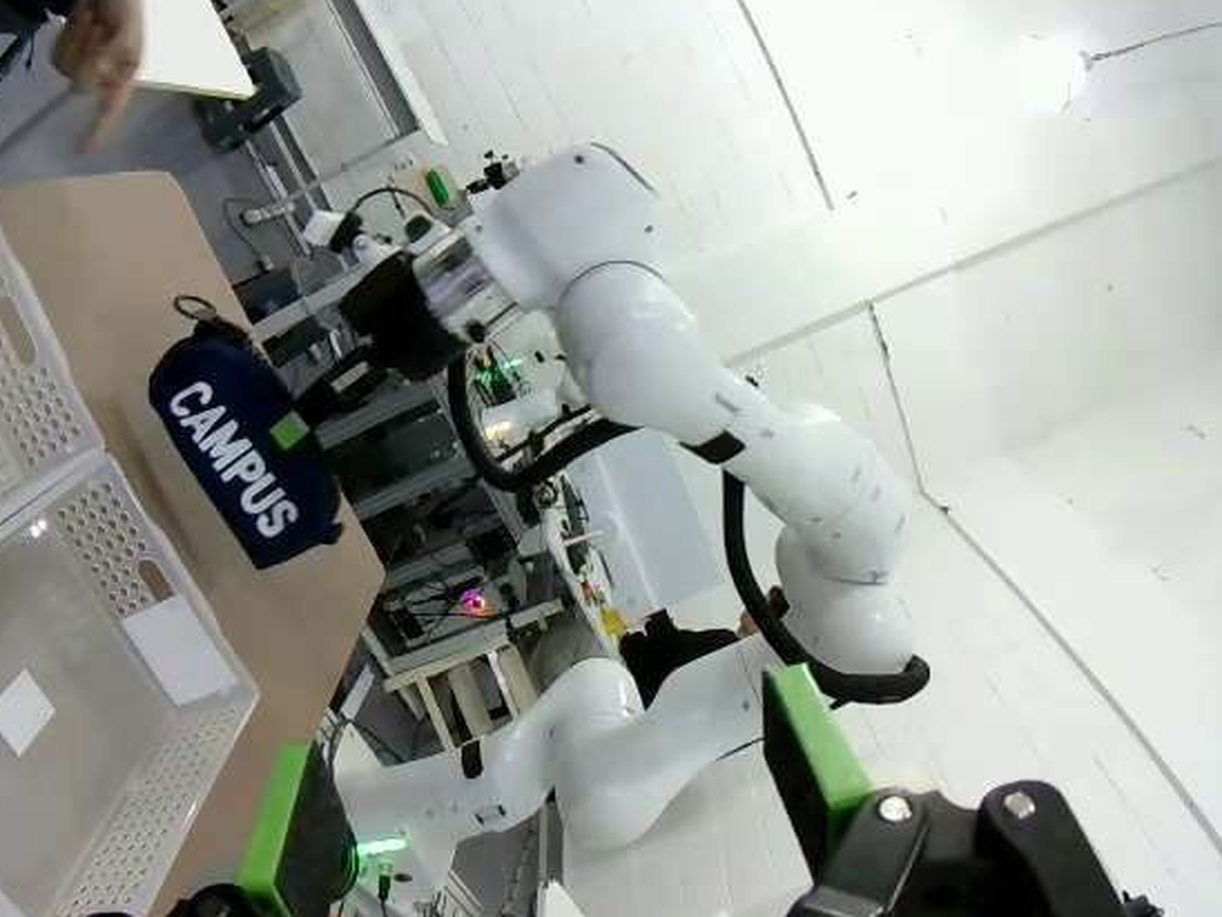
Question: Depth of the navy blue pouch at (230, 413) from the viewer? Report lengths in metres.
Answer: about 0.630 m

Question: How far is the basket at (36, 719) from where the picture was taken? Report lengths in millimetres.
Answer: about 436 mm

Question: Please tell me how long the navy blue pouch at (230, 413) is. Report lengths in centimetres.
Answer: about 20.5 cm

